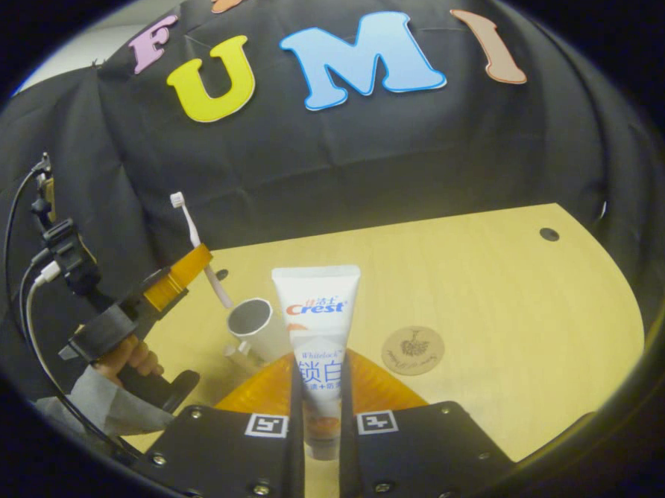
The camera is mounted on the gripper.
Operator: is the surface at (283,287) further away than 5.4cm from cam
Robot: Yes
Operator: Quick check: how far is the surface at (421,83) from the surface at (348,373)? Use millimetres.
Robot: 639mm
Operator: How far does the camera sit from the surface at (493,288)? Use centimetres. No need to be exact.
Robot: 35cm
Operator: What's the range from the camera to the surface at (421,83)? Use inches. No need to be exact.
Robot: 16in
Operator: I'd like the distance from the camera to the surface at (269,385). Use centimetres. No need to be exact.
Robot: 10cm
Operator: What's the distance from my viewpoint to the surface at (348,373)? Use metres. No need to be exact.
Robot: 0.11m
